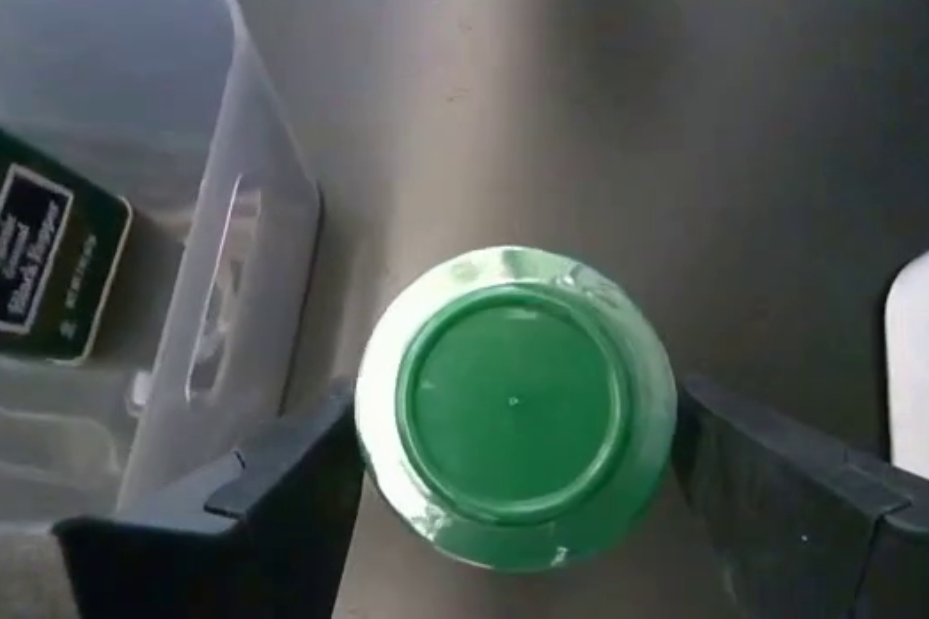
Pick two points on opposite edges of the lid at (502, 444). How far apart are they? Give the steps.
Real size ≈ 4.7 cm
Edge pixels: (464, 562), (565, 257)
Size in pixels = √((565 − 464)² + (562 − 257)²) = 321 px
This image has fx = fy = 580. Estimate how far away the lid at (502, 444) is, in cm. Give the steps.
Distance from the camera = focal length × real size / size in pixels = 580 × 4.7 / 321 = 8.5 cm
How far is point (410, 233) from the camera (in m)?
0.200
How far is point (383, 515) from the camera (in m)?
0.182
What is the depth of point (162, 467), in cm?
11.7
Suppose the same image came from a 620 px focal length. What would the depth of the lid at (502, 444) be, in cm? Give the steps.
Distance from the camera = focal length × real size / size in pixels = 620 × 4.7 / 321 = 9.1 cm
